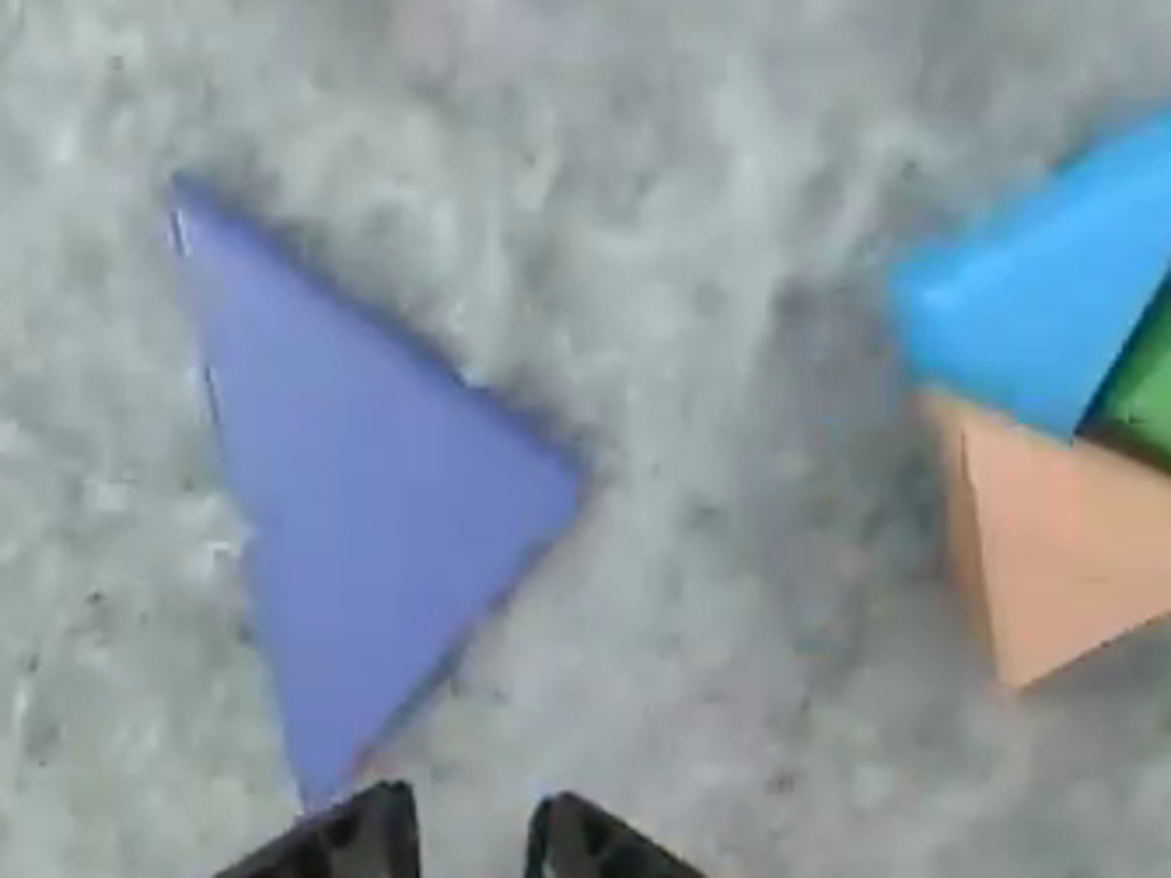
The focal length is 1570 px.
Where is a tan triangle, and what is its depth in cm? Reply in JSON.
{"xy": [1092, 540], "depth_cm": 15.2}
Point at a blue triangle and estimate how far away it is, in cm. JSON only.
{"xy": [400, 494], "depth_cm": 15.8}
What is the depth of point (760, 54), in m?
0.14
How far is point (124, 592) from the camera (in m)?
0.17
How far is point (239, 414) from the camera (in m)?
0.16
